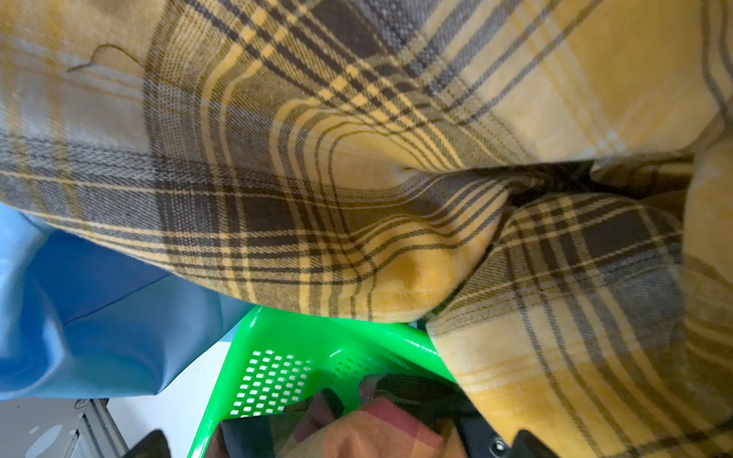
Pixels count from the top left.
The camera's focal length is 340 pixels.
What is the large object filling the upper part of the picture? It is a piece of yellow plaid fabric with dark and pale stripes.
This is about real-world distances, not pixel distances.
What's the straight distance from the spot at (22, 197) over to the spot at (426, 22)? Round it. Roughly 15 cm
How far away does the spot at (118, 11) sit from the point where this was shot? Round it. Roughly 11 cm
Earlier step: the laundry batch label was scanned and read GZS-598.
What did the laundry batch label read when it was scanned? GZS-598
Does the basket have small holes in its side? Yes, the basket's side has rows of small holes.
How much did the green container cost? I can't tell its price from the photo.
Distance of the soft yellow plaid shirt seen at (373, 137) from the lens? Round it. Roughly 18 cm
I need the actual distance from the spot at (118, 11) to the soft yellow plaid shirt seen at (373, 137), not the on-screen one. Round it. Roughly 11 cm
